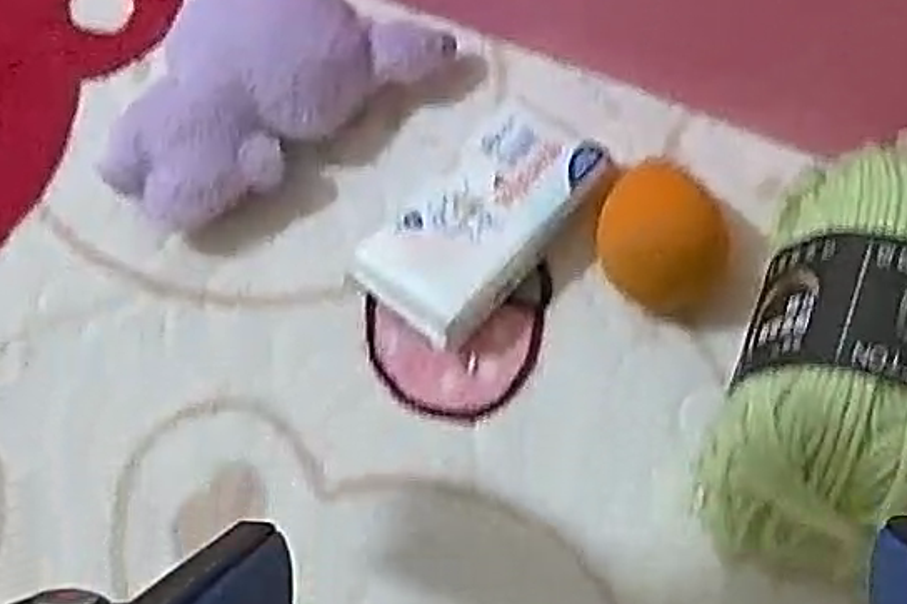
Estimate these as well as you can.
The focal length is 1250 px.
<question>To shrink the gap between the purple plush and the orange ball, which way in the picture should the purple plush be slid, left or right?</question>
<answer>Right.</answer>
<question>A tray lid slides in from the camera's right side. Which is hidden first: the orange ball or the purple plush?</question>
<answer>The orange ball.</answer>
<question>If you swept your eyes down from the top edge of the picture, which of the orange ball or the purple plush would you come to first?</question>
<answer>The purple plush.</answer>
<question>If y grows downward from the top of the photo, does the orange ball have a smaller y than the purple plush?</question>
<answer>No.</answer>
